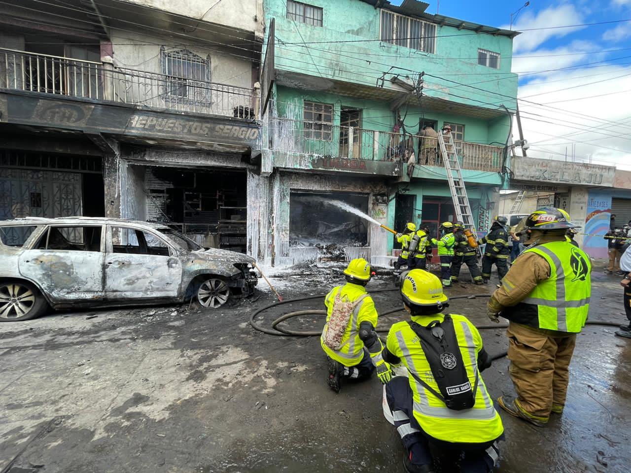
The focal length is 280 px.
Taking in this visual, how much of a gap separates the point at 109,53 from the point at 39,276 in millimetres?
7388

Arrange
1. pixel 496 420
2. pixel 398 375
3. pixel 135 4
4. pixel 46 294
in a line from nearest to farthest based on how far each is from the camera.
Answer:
pixel 496 420 → pixel 398 375 → pixel 46 294 → pixel 135 4

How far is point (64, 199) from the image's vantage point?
8.55 meters

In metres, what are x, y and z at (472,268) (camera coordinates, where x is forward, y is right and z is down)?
(7.95, 4.40, 0.89)

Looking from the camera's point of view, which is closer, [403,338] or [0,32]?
[403,338]

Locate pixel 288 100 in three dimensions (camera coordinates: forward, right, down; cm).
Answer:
(1018, -96, -487)

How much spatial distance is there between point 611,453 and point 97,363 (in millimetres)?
5012

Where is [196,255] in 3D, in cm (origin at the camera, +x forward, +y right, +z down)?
(524, -220, 36)

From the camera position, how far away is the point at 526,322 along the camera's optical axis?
2.36 m

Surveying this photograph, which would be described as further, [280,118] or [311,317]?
[280,118]

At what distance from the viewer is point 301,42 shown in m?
9.16

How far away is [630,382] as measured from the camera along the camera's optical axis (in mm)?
3203

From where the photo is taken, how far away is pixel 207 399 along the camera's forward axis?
9.09ft

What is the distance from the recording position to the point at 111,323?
459 cm

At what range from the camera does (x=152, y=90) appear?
866 cm

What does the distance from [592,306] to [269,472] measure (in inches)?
299

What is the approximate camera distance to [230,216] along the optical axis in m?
11.6

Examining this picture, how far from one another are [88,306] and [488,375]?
614 centimetres

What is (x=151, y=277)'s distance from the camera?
5.00 m

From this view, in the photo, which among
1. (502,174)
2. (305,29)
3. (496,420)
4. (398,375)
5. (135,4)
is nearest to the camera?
(496,420)

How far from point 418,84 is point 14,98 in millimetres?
11430

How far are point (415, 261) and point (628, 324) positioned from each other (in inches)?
159

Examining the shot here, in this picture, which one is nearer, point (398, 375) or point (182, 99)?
point (398, 375)
